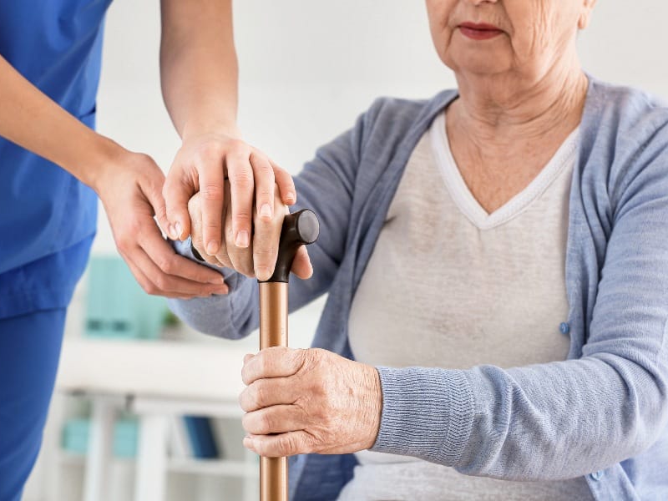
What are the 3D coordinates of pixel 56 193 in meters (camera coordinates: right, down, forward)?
(-0.39, -0.08, 1.17)

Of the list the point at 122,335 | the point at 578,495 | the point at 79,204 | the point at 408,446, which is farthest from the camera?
the point at 122,335

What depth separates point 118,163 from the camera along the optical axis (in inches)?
37.6

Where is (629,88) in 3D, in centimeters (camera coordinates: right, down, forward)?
(43, -24, 120)

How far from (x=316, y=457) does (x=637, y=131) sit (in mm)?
652

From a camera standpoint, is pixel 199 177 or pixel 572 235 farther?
pixel 572 235

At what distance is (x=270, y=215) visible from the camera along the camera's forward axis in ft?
2.68

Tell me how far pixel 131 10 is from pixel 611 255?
91.2 inches

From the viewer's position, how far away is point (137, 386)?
8.31ft

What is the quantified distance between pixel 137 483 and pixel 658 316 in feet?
7.13

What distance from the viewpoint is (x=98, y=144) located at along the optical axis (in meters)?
0.96

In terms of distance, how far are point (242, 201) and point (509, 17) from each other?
481 millimetres

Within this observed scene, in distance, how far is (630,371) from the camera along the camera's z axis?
2.98 feet

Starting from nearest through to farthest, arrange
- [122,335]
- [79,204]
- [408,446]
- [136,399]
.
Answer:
[408,446] < [79,204] < [136,399] < [122,335]

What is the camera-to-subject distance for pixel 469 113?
1.24 meters

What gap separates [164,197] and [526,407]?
45 centimetres

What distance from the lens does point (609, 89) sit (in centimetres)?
119

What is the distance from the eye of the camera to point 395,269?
121 centimetres

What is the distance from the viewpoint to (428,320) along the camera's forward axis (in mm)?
1155

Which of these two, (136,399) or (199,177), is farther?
(136,399)

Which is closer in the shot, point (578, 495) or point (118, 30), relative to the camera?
point (578, 495)

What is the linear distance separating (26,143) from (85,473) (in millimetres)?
2713

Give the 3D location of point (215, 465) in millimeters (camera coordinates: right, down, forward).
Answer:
(-436, 793, 3054)
